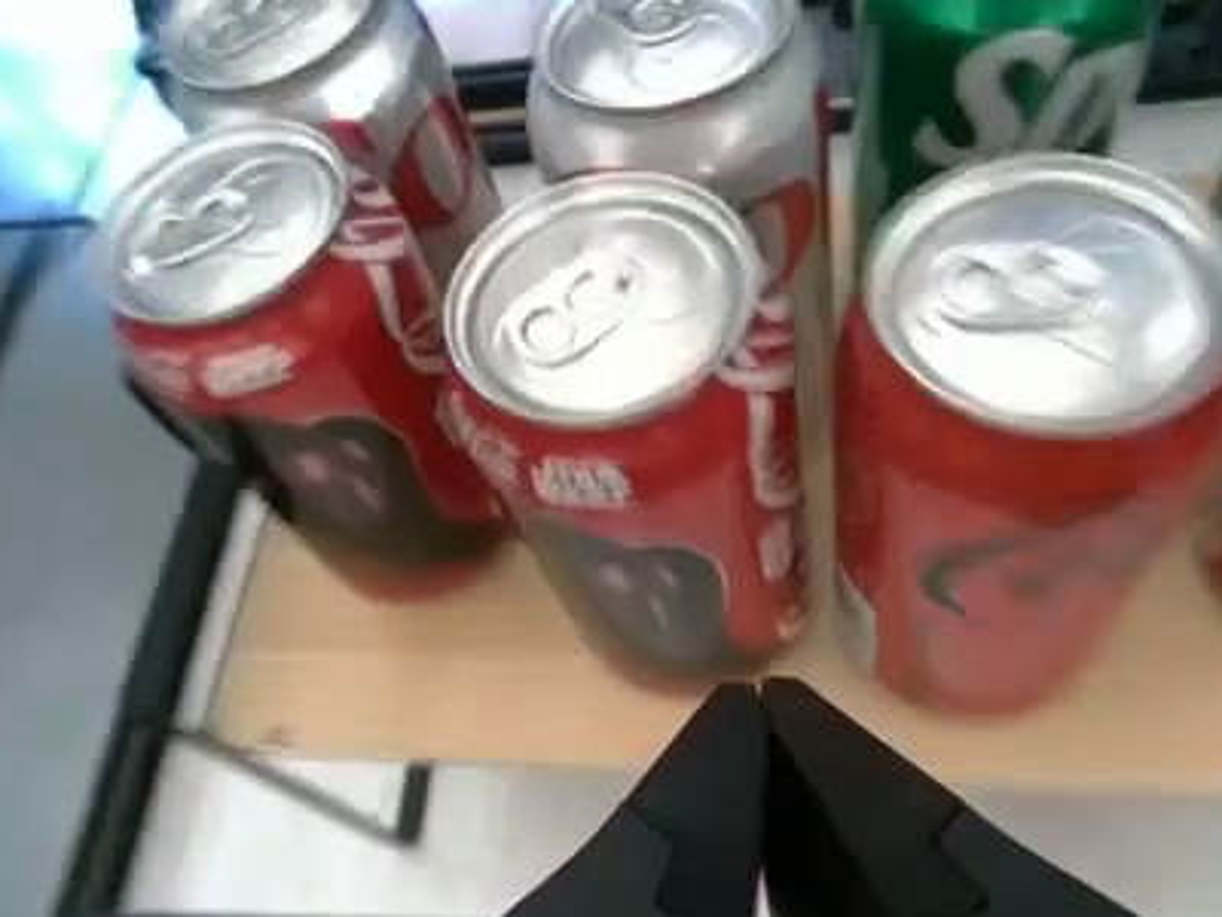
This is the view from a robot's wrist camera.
Q1. Would the red cola can at (1046,334) go between two walls 0.13 meters apart? Yes or no?
A1. yes

Q2. Which one is farther, camera-wise: the silver can at (328,62) or the red cola can at (1046,334)?
A2. silver can

Q3. Work out how far the red cola can at (1046,334) is from the silver can at (328,62). I need it in m. Digits only.
A3. 0.165

